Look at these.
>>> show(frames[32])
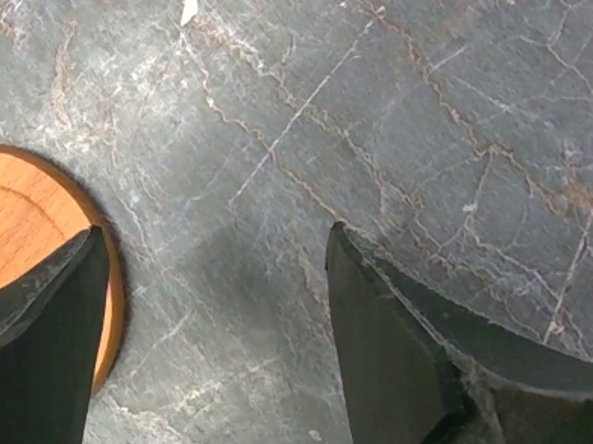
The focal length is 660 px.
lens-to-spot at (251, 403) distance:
18.7cm
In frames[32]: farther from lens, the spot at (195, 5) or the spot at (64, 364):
The spot at (195, 5)
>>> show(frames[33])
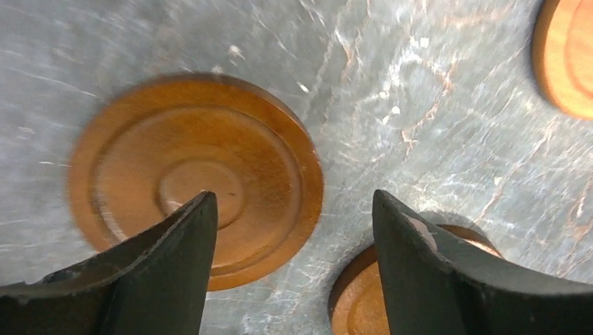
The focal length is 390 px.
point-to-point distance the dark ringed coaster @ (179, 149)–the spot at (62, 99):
4.9cm
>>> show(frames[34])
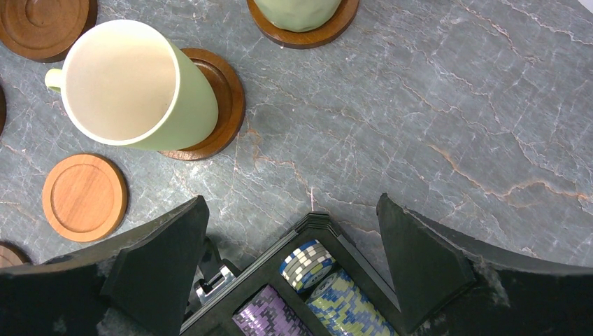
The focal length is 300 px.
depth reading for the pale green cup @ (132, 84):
24.2cm
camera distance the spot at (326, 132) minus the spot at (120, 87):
5.9cm
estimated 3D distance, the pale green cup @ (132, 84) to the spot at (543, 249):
38.1cm
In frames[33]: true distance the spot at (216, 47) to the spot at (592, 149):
19.7cm
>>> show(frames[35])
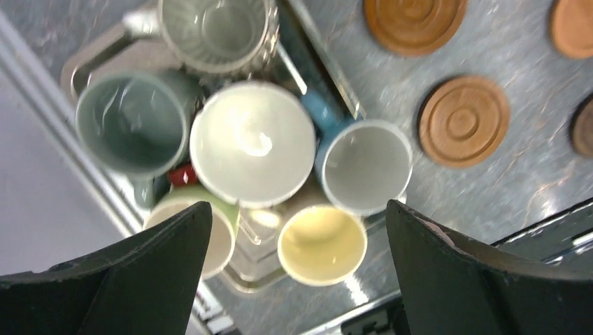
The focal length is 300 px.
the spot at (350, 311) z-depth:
43.5cm
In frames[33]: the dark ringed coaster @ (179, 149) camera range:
16.1cm
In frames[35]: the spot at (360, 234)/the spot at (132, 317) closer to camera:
The spot at (132, 317)
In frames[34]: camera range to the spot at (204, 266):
25.9cm
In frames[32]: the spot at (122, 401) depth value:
19.3cm
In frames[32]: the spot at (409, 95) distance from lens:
17.3cm
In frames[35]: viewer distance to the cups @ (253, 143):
32.4cm
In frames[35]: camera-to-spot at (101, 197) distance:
40.5cm
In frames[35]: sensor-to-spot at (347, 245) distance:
33.7cm
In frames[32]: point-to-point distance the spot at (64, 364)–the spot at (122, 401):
9.3cm
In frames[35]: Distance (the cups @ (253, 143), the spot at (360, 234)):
14.7cm
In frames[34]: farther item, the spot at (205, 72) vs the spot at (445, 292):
The spot at (205, 72)
